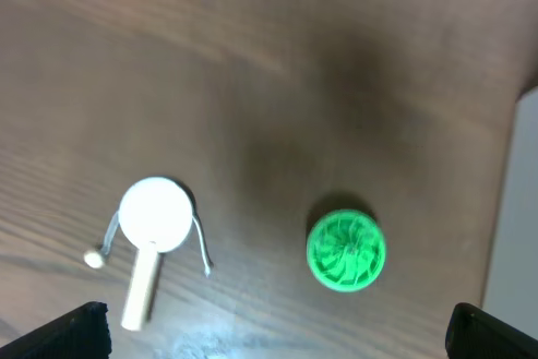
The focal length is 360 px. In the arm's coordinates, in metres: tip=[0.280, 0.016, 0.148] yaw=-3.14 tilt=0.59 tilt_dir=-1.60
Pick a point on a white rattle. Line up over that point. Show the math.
White rattle: pixel (155, 216)
Where the gripper would land: (266, 274)
Offset right in the picture ≈ -0.078 m
Offset up in the picture ≈ 0.039 m
Picture right, in the arm's axes = (cos(yaw), sin(yaw)) = (cos(-3.14), sin(-3.14)) = (-1.000, -0.002)
Picture up, in the arm's axes = (-sin(yaw), cos(yaw)) = (0.002, -1.000)
Move = offset right * picture right + offset up * picture up = -0.078 * (-1.000, -0.002) + 0.039 * (0.002, -1.000) = (0.078, -0.039) m
Target = tip + move = (0.280, 0.016) + (0.078, -0.039) = (0.358, -0.023) m
Length of the move = sqrt(0.078^2 + (-0.039)^2) = 0.087 m
Lined up before the move (within 0.02 m)? 0.087 >= 0.02, so no
